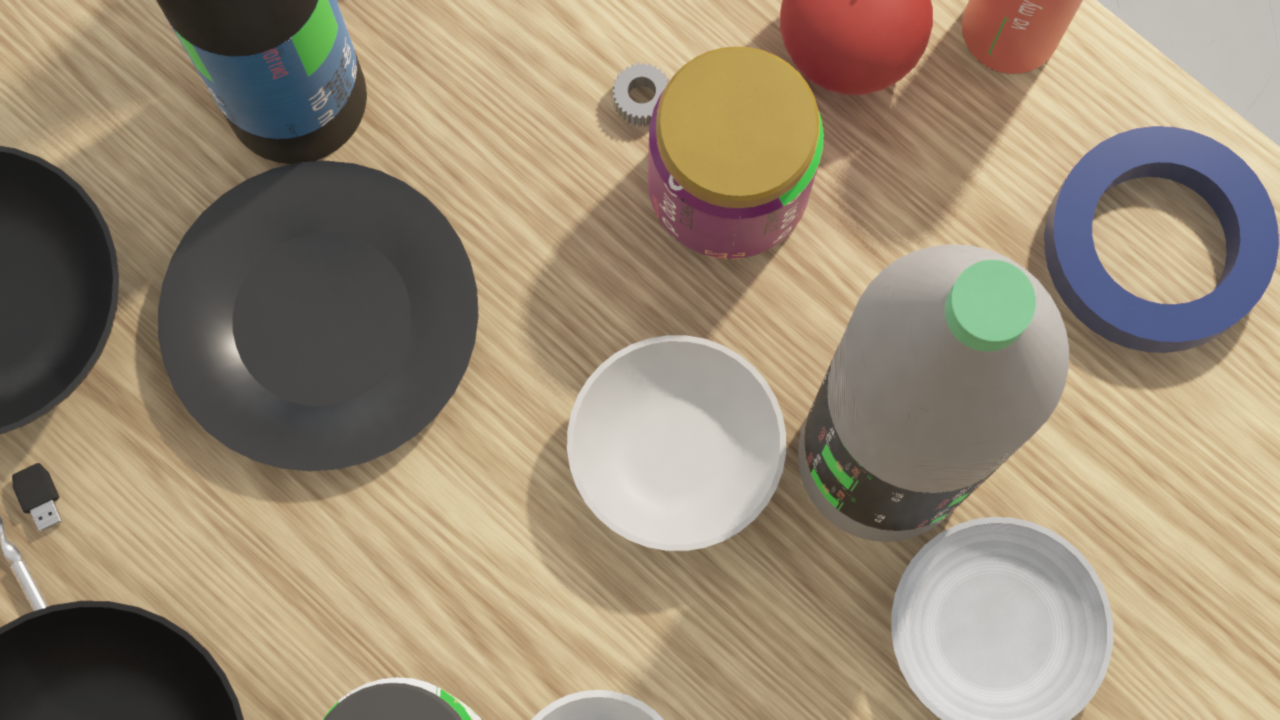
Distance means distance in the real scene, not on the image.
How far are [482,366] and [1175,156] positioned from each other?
37.5 centimetres

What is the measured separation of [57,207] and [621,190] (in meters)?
0.292

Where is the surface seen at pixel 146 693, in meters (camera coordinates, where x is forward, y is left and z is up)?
(0.954, 0.244, -0.165)

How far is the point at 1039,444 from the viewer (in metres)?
0.989

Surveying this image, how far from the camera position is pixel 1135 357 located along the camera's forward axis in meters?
1.000

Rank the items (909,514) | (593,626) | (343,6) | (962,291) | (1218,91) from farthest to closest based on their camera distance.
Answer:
(1218,91) → (343,6) → (593,626) → (909,514) → (962,291)

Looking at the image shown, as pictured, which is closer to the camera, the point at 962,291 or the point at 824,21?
the point at 962,291

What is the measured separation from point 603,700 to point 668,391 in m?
0.183

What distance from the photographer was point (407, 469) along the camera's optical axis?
0.985 meters

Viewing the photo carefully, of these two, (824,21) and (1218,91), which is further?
(1218,91)

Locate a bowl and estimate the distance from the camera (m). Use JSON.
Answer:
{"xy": [1002, 623], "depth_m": 0.964}

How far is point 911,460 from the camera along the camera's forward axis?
77.0 centimetres

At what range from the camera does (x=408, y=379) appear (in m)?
0.986

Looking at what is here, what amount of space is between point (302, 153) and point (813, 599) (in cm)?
35.1

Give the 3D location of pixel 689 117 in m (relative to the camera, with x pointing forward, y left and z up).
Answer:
(0.927, -0.024, 0.117)

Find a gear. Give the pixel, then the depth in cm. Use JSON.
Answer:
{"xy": [633, 81], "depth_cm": 102.3}

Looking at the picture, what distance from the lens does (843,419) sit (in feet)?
2.644

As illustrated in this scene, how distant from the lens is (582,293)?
100.7 cm

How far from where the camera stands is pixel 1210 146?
3.284ft
